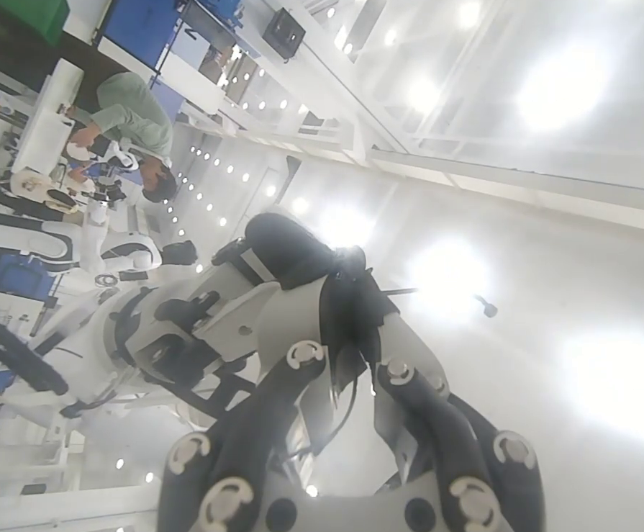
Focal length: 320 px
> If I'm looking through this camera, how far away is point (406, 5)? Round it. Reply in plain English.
Its depth is about 6.1 m.
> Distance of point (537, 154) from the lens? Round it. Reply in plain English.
4.0 m from the camera.
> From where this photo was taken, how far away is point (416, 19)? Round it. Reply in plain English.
5.9 m.
